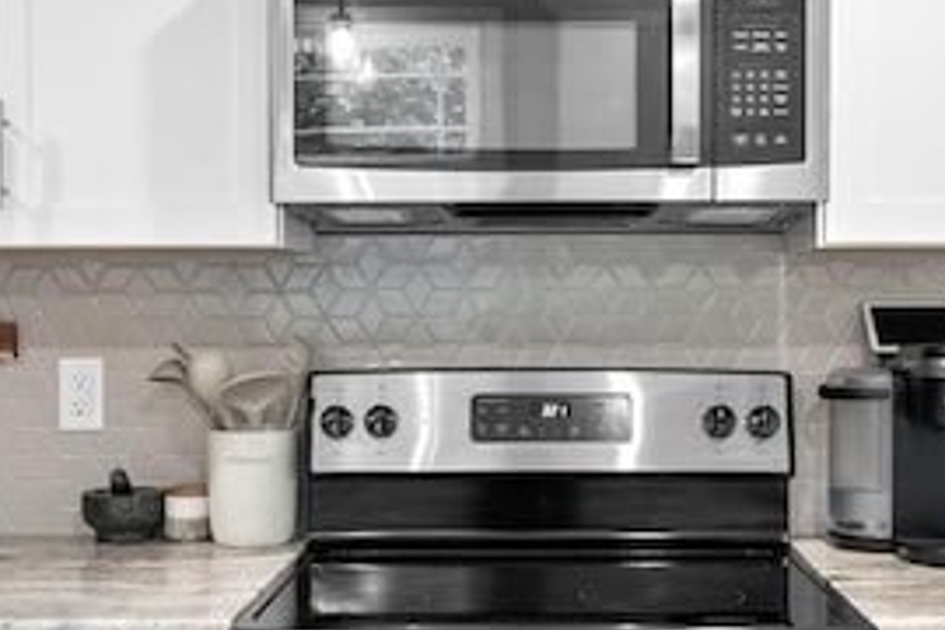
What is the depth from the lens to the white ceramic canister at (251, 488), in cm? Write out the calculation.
Edges: (253, 429), (252, 549)
True span across the view: about 19.1 cm
Apparent span = sqrt((253 - 252)^2 + (549 - 429)^2) = 120 px
Focal length: about 1510 px
Depth = focal length * true span / apparent span = 1510 * 19.1 / 120 = 240.3 cm
